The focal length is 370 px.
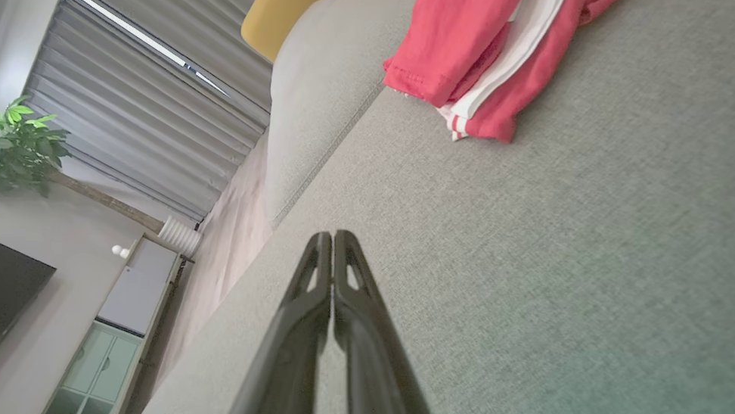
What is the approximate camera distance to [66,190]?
3.034 m

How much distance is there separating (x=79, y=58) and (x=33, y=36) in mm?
373

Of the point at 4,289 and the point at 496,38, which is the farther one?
the point at 4,289

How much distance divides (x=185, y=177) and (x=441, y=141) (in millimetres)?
4045

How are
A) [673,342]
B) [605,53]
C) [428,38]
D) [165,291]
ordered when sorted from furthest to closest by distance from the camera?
[165,291], [428,38], [605,53], [673,342]

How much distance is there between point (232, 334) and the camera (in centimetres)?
37.3

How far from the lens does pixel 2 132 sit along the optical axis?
100.06 inches

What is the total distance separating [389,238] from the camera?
24.4 centimetres

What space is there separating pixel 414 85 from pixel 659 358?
23.2 centimetres

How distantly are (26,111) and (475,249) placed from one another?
386.2cm

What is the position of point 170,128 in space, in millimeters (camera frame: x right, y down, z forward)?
(-1957, -785, 3529)

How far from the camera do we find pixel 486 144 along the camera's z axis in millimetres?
222

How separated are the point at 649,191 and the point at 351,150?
0.275 metres

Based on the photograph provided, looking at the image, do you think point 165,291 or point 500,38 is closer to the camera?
point 500,38

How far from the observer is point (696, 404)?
0.362 ft

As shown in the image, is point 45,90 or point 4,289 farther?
point 45,90

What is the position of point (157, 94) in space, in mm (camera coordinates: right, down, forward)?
(-1992, -1076, 3358)

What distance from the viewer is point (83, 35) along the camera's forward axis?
3.002 metres

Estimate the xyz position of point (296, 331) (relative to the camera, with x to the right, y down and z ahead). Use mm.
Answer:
(-14, 24, 69)

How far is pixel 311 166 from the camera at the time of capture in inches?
24.78

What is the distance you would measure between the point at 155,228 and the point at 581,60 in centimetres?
371.5

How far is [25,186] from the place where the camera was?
2.694 m

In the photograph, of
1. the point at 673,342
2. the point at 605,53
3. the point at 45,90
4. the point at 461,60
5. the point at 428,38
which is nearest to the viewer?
the point at 673,342
